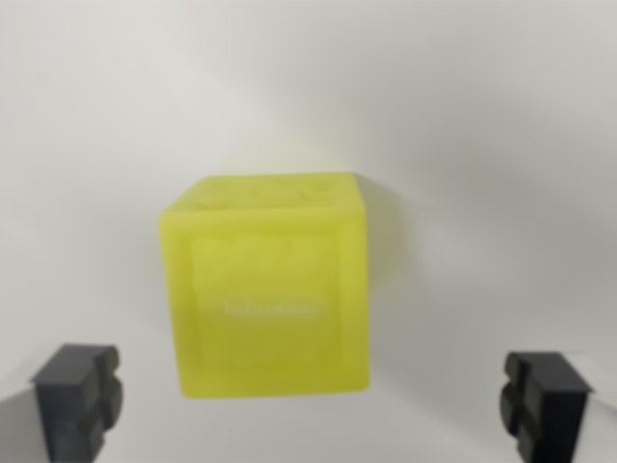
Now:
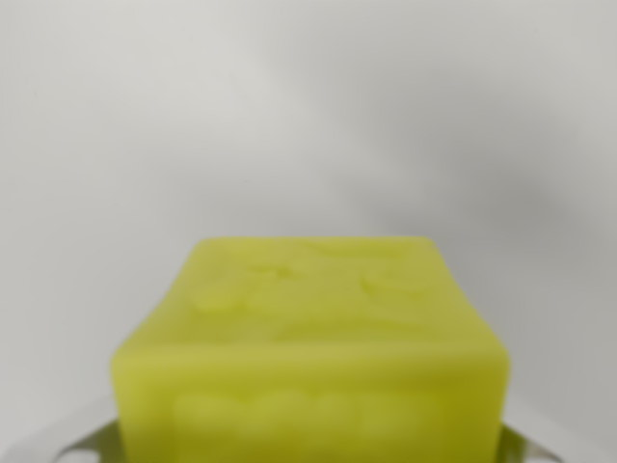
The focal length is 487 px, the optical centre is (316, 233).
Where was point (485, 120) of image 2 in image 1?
[518, 111]
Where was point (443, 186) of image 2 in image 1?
[460, 209]
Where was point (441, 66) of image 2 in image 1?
[451, 34]
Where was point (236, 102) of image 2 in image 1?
[155, 100]
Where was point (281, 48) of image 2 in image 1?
[215, 18]
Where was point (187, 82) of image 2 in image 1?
[81, 73]
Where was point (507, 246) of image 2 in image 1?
[553, 288]
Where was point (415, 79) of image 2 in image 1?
[413, 56]
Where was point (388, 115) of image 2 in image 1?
[376, 110]
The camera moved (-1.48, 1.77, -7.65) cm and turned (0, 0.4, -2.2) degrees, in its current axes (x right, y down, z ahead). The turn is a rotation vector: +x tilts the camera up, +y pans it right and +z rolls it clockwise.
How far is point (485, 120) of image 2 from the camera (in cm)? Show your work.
Match in image 1: (518, 111)
Lens distortion: small
Corrected for the turn = (518, 111) rotated by (0, -0.4, 2.2) degrees = (519, 119)
Shift in x = 519 − 485 = 34 px
Pixels from centre = 519 − 316 = 203 px
Depth = (focal length × move right − pixels from centre × move ahead) / shift = (487 × (-1.48) − 203 × (-7.65)) / 34 = (-720.76 − (-1552.95)) / 34 = 832.19 / 34 = 24.5 cm
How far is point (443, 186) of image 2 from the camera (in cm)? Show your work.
Match in image 1: (460, 209)
Lens distortion: small
Corrected for the turn = (460, 209) rotated by (0, -0.4, 2.2) degrees = (457, 215)
Shift in y = 215 − 186 = 29 px
Pixels from centre = 215 − 233 = -18 px
Depth = (focal length × move down − pixels from centre × move ahead) / shift = (487 × 1.77 − (-18) × (-7.65)) / 29 = (861.99 − 137.7) / 29 = 724.29 / 29 = 25.0 cm
